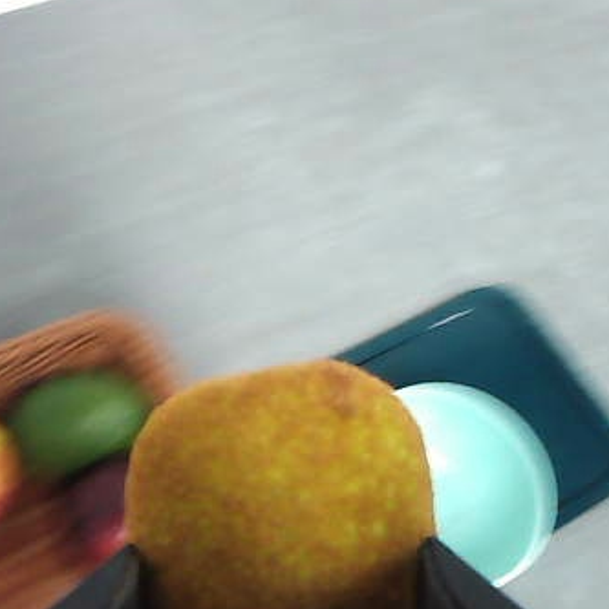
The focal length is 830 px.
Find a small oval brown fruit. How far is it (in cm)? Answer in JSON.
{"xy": [280, 494], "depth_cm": 11.0}
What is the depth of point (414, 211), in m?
0.616
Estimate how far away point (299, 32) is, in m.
0.676
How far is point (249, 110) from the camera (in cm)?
63.6
